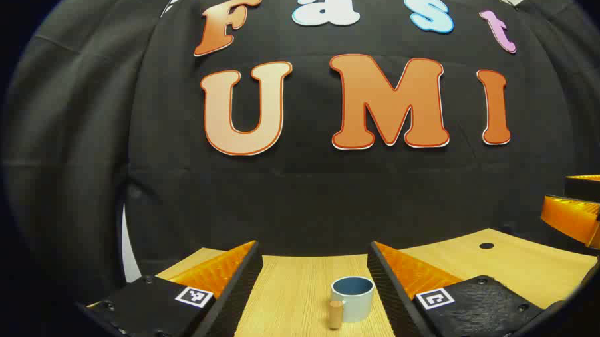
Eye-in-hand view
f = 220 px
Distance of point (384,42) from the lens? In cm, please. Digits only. 55.7
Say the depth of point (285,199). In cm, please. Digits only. 66.9
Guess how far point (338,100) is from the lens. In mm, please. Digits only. 609
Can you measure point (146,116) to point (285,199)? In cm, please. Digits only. 67.2
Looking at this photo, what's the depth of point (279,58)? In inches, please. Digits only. 23.9
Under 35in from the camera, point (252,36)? Yep.
